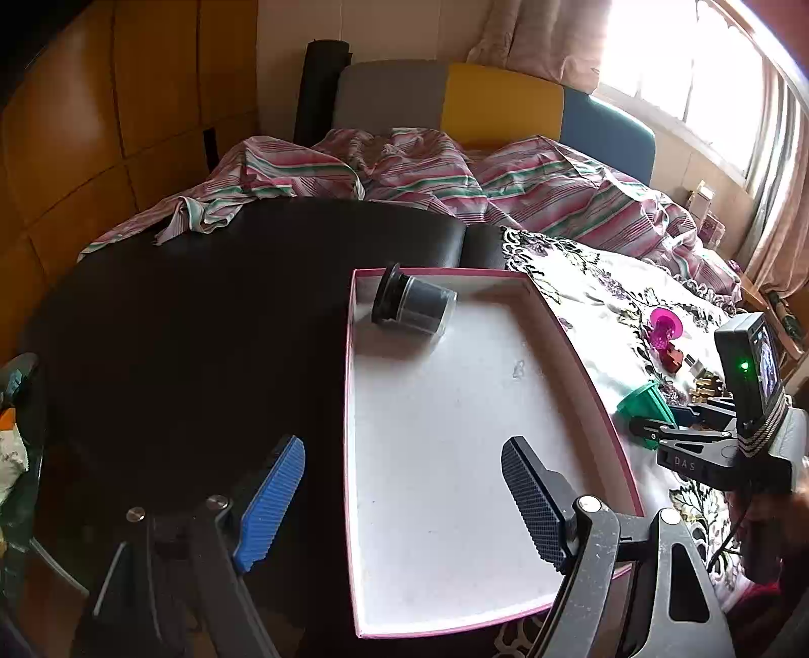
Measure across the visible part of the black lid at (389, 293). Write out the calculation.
Actual size ~ 5.2 cm
Edge pixels: (380, 322), (399, 266)
Apparent size = sqrt((399 - 380)**2 + (322 - 266)**2) = 59 px
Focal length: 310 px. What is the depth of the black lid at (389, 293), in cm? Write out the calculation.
Depth = focal length * actual size / apparent size = 310 * 5.2 / 59 = 27.3 cm
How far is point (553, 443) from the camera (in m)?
0.210
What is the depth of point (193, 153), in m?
0.757
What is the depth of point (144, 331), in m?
0.272
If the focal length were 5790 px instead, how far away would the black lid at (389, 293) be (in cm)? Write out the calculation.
Depth = focal length * actual size / apparent size = 5790 * 5.2 / 59 = 510.3 cm
